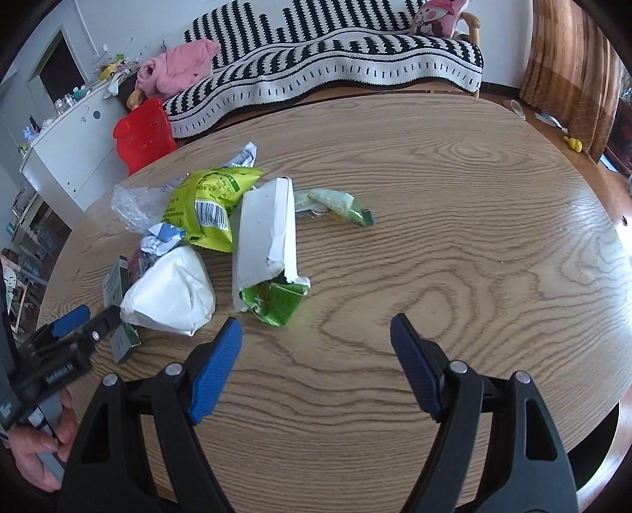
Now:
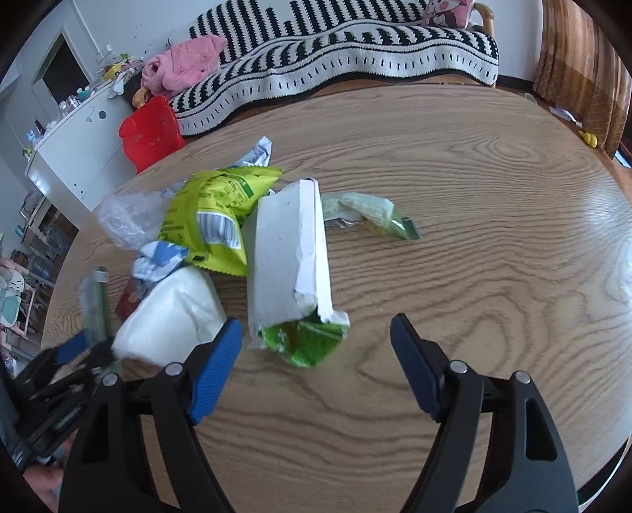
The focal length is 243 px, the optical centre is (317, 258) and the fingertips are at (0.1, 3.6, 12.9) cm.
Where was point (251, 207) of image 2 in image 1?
[237, 199]
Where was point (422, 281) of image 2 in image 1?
[376, 259]
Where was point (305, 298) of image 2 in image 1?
[275, 264]
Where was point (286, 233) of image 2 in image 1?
[263, 218]
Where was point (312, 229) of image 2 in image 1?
[284, 214]
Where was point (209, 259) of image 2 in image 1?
[202, 238]
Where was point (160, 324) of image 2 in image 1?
[161, 289]
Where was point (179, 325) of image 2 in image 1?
[176, 291]
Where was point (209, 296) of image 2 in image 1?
[201, 270]
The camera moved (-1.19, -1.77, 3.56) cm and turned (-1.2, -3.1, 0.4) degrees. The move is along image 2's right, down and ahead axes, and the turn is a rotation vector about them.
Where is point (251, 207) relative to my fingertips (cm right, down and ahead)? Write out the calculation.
Match in image 1: (237, 199)
Lens distortion: too large to triangulate
Depth ~ 15.1 cm
Right of the camera ~ -4.3 cm
Down from the camera ~ -3.3 cm
Offset = (right, down, depth) - fingertips = (-4.3, -3.3, 15.1) - (0.1, 3.6, 12.9) = (-4.4, -6.9, 2.2) cm
Between the fingers? no
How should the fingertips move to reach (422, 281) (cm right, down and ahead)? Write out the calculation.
Match in image 1: (376, 259)
Lens distortion: too large to triangulate
Depth ~ 14.2 cm
Right of the camera ~ 6.6 cm
Down from the camera ~ 1.5 cm
Offset = (right, down, depth) - fingertips = (6.6, 1.5, 14.2) - (0.1, 3.6, 12.9) = (6.5, -2.1, 1.3) cm
Between the fingers? no
